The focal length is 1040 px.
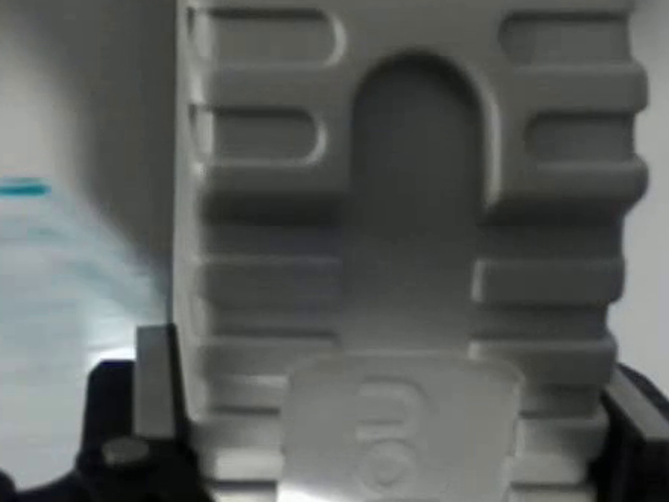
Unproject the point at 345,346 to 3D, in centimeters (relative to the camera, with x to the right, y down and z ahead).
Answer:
(0.1, 1.2, 13.7)

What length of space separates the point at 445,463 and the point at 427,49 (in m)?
0.055

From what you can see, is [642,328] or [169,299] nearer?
[169,299]

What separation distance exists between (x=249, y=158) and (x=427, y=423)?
0.043 m

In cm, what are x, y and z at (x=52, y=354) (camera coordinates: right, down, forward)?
(-5.4, 2.0, 19.3)

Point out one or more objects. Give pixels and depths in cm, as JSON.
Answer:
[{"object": "grey ribbed board eraser", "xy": [408, 156], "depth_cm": 13.4}]

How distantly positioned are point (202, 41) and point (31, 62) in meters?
0.056

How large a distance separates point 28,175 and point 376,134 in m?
0.074

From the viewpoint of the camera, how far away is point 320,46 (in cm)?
12.9

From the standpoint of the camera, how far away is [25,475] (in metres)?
0.202

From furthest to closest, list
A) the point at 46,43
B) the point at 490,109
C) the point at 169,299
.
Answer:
the point at 169,299 > the point at 46,43 > the point at 490,109

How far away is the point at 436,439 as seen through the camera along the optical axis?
0.143 metres

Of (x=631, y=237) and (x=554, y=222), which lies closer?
(x=554, y=222)

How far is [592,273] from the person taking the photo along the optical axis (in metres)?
0.140

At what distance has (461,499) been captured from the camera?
0.480 feet

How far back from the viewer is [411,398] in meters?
0.140

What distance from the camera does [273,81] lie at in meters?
0.127

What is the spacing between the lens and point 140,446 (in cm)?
12.2
